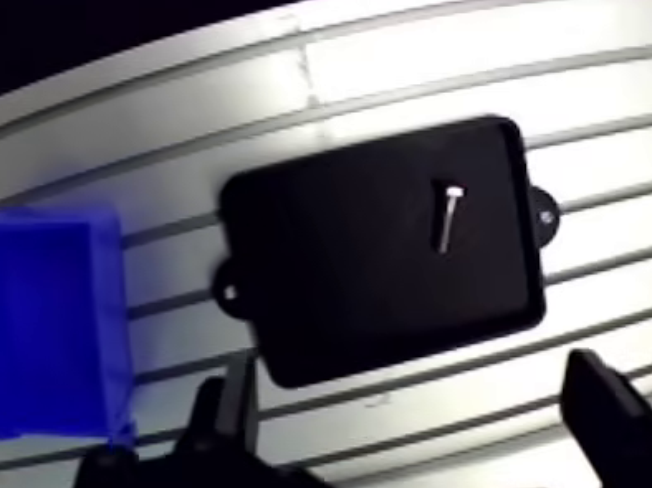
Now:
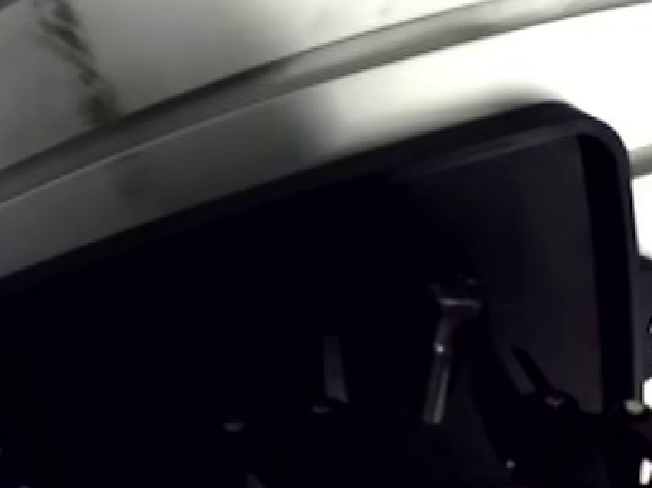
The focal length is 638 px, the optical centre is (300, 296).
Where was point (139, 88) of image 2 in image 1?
[331, 94]
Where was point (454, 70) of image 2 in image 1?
[454, 100]
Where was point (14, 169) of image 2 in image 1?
[265, 121]
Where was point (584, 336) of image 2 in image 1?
[510, 221]
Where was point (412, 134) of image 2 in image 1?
[436, 125]
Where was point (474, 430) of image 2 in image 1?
[460, 265]
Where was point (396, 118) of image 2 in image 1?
[430, 117]
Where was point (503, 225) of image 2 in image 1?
[472, 164]
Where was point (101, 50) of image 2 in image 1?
[317, 76]
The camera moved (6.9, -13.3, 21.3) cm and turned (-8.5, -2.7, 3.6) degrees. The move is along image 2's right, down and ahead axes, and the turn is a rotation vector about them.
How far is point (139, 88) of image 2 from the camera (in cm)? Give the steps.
In image 1: (331, 94)
Lens distortion: too large to triangulate
Depth by eye ~ 15.3 cm
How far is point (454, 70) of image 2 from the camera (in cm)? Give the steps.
In image 1: (454, 100)
Lens distortion: too large to triangulate
Depth by eye ~ 15.2 cm
